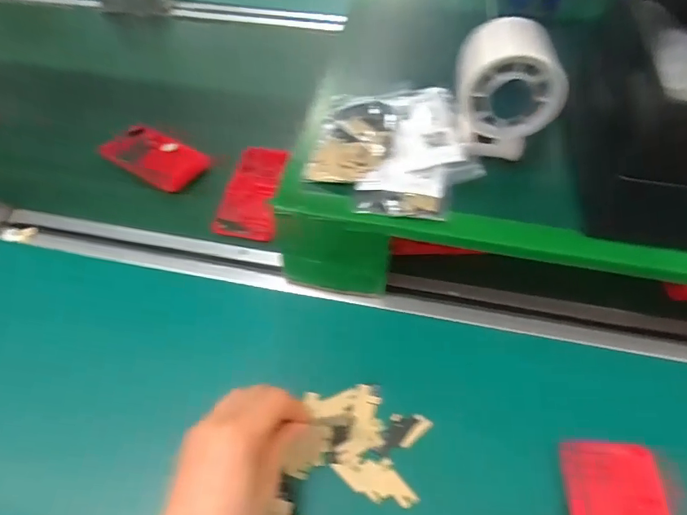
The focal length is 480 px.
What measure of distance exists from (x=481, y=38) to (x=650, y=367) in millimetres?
542

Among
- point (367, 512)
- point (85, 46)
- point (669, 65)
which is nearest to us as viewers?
point (669, 65)

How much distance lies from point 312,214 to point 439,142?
0.362ft

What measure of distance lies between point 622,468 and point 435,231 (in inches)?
8.19

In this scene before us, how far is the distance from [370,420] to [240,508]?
13.2cm

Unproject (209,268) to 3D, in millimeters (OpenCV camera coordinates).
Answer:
(-130, 11, 462)

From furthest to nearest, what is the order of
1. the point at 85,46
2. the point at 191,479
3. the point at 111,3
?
the point at 111,3 > the point at 85,46 > the point at 191,479

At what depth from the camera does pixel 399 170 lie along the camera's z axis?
354 mm

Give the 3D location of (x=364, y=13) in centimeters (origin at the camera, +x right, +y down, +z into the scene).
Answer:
(2.5, -28.4, 55.9)

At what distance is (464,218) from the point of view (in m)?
0.343

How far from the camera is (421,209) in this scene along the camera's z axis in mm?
343

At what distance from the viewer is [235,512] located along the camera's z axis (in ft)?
0.847

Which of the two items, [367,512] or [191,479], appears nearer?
[191,479]

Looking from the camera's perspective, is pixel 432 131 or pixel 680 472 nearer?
pixel 432 131

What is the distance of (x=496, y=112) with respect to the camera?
33.0cm

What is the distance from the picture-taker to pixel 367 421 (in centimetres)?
36.6

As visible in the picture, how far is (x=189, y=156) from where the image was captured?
517mm

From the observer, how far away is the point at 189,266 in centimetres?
46.3

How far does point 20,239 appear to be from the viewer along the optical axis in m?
0.449

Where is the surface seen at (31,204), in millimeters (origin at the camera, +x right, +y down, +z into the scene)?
(-322, -55, 483)

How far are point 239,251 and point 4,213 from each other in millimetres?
238

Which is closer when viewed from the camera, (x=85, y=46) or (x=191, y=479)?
(x=191, y=479)

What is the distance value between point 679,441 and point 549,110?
0.551 metres
